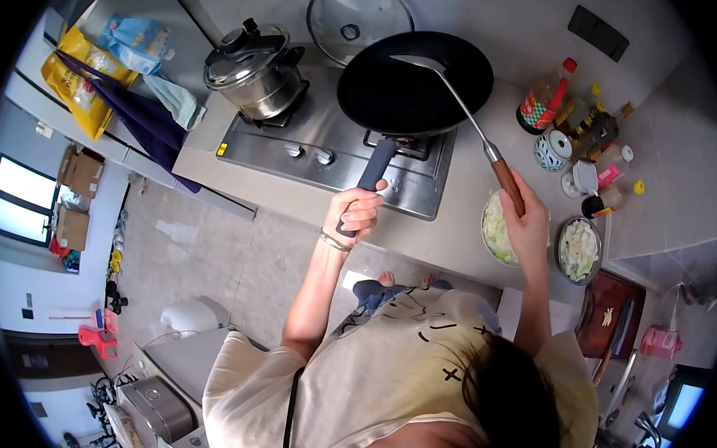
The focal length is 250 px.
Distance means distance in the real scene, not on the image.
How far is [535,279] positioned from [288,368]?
1.127ft

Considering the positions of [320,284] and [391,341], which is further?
[320,284]

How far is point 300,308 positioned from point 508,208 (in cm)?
34.8

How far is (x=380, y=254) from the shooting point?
1462 mm

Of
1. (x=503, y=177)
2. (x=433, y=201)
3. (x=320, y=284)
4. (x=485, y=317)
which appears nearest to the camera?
(x=503, y=177)

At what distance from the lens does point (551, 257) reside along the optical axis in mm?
522

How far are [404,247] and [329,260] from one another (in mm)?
256

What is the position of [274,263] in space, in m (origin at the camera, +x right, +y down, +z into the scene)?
(-0.538, 0.254, 1.511)

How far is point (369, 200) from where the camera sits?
345 mm

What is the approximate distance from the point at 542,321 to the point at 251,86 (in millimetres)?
833

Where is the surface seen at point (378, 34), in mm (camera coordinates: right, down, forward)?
(62, -603, 620)

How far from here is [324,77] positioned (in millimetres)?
831

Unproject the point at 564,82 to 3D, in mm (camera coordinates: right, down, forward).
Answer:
(497, -343, 367)

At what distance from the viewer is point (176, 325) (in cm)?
108.9

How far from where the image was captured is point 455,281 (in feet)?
4.339

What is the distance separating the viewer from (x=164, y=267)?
1.617 m

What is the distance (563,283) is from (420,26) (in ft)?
2.693

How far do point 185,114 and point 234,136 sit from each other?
28.4 centimetres

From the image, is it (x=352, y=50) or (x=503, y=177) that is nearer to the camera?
(x=503, y=177)

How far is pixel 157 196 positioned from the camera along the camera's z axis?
74.35 inches

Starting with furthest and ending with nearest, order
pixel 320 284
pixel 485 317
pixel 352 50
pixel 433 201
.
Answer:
pixel 352 50 > pixel 433 201 > pixel 485 317 > pixel 320 284

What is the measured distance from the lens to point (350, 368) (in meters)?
0.218
